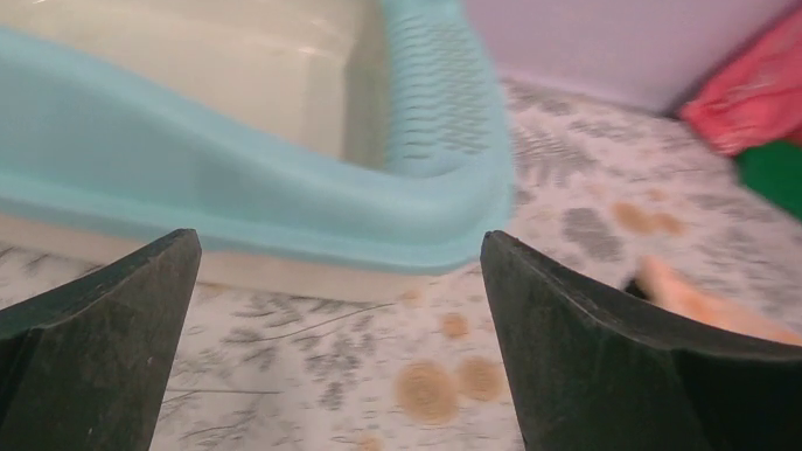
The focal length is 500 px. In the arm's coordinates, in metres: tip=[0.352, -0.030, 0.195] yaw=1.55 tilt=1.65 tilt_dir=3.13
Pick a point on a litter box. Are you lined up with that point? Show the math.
Litter box: pixel (89, 74)
Spot straight below the gripper: (273, 437)
Offset right in the picture ≈ -0.108 m
Offset up in the picture ≈ 0.094 m
Picture right, in the arm's axes = (cos(yaw), sin(yaw)) = (cos(1.55), sin(1.55)) = (0.021, 1.000)
Picture up, in the arm's axes = (-sin(yaw), cos(yaw)) = (-1.000, 0.021)
Move = offset right × picture right + offset up × picture up = -0.108 × (0.021, 1.000) + 0.094 × (-1.000, 0.021) = (-0.096, -0.106) m
New position = tip + move = (0.352, -0.030) + (-0.096, -0.106) = (0.256, -0.136) m
Length of the move = √((-0.096)² + (-0.106)²) = 0.143 m
Lined up (within 0.02 m)? 0.143 ≥ 0.02, so no
